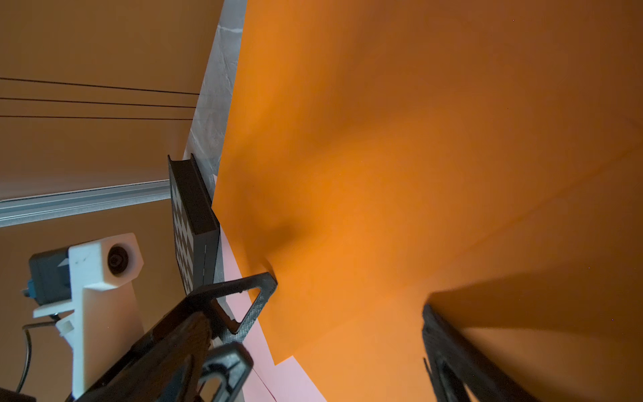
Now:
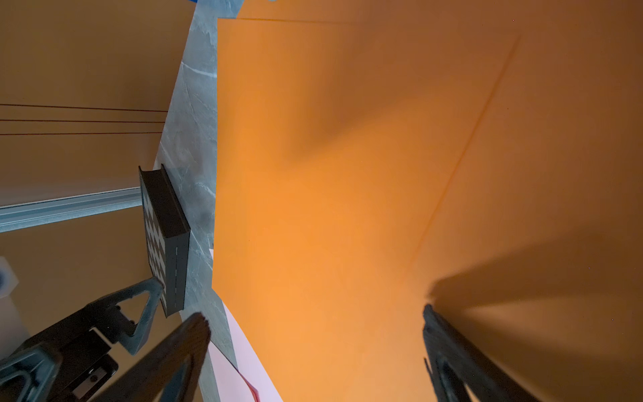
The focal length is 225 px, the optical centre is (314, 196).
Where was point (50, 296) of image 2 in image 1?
hidden
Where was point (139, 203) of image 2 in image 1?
[167, 196]
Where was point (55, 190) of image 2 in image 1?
[89, 179]
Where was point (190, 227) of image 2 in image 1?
[220, 223]
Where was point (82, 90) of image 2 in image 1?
[110, 65]
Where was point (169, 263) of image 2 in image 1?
[197, 261]
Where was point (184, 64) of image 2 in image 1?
[221, 28]
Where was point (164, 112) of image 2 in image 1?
[195, 94]
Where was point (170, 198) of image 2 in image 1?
[199, 190]
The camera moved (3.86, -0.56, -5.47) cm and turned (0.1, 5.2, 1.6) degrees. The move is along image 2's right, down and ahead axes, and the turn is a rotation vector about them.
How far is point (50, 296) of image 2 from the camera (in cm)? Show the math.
Match in image 1: hidden, so can't triangulate
Depth ≈ 52.7 cm
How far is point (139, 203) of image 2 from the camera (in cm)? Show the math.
Match in image 1: (167, 196)
Lens distortion: small
With the camera's turn undone = (167, 196) rotated by (-0.1, -5.2, -1.6) degrees = (136, 201)
Disparity in x = 136 - 139 = -3 px, too small to triangulate
Depth ≈ 67.2 cm
